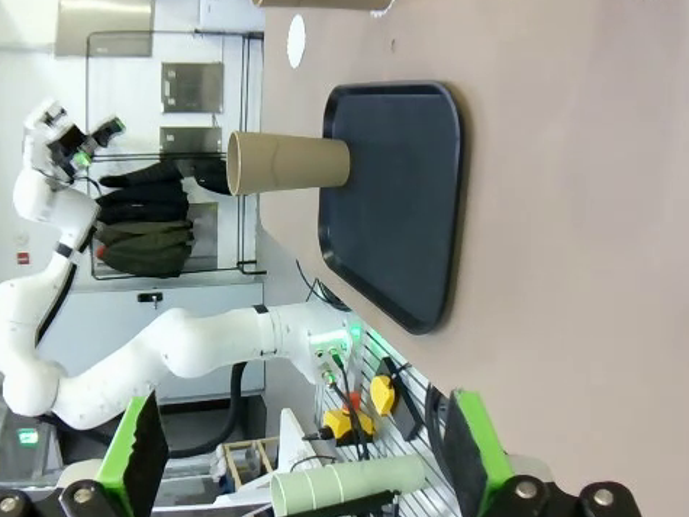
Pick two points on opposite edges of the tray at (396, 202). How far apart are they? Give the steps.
Actual size ≈ 26.5 cm
Edge pixels: (385, 314), (397, 83)
Size in the image = √((397 − 385)² + (314 − 83)²) = 231 px
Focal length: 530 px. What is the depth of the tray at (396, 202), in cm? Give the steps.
Distance from the camera = focal length × actual size ÷ size in the image = 530 × 26.5 ÷ 231 = 60.8 cm
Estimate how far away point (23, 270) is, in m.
4.13
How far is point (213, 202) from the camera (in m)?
4.46
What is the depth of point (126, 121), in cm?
407.1
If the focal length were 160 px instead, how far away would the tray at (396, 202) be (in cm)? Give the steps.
Distance from the camera = focal length × actual size ÷ size in the image = 160 × 26.5 ÷ 231 = 18.4 cm
